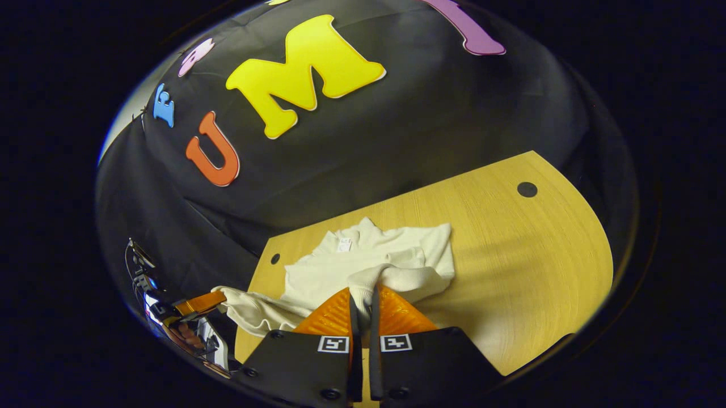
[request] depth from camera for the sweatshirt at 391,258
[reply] approximately 37.7 centimetres
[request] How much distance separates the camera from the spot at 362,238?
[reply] approximately 48.0 centimetres
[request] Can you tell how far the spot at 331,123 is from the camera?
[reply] approximately 39.9 centimetres
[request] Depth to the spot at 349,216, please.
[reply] approximately 60.4 centimetres
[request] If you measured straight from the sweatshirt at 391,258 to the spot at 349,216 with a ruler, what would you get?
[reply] approximately 26.7 centimetres
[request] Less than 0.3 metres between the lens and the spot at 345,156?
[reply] no
